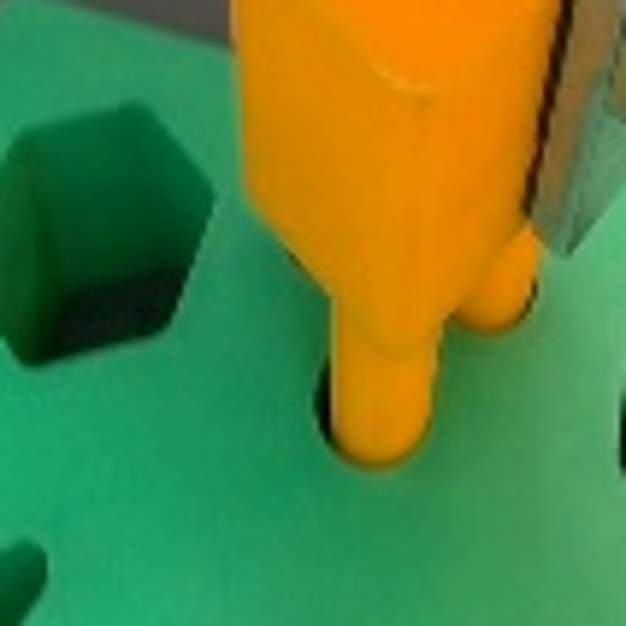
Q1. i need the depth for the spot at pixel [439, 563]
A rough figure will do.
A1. Around 16 cm.

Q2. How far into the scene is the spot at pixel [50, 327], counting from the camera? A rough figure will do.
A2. Around 24 cm.

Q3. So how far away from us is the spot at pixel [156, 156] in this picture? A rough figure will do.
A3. Around 21 cm.

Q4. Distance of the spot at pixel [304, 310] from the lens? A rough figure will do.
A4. Around 18 cm.

